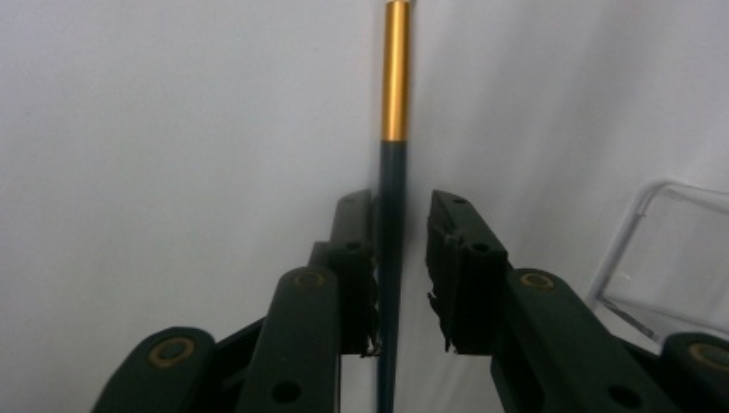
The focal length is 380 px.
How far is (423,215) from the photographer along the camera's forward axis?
0.380 ft

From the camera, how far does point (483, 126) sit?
111 millimetres

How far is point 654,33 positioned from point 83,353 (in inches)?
7.92

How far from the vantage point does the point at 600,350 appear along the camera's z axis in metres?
0.05

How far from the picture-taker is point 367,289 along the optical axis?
74 millimetres

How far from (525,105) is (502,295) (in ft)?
0.21

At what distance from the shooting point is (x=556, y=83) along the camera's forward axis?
109 mm

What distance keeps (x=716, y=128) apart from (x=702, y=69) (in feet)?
0.06

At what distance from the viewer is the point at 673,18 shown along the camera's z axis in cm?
10.6

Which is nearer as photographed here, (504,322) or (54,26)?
(504,322)

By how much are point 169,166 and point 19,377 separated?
89 mm

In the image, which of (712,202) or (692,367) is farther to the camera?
(712,202)

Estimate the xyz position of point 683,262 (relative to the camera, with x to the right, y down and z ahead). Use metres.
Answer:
(0.105, 0.019, 0.122)

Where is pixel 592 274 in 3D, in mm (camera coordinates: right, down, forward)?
(77, 23, 125)

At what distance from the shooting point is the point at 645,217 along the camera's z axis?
11.8cm

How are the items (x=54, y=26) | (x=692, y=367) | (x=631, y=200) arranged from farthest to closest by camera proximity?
(x=631, y=200) → (x=54, y=26) → (x=692, y=367)

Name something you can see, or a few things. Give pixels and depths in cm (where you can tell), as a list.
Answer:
- gold ferrule (396,73): 10.1 cm
- clear plastic divided holder (662,250)
- dark handle (391,214): 10.9 cm

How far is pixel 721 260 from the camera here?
12.4cm
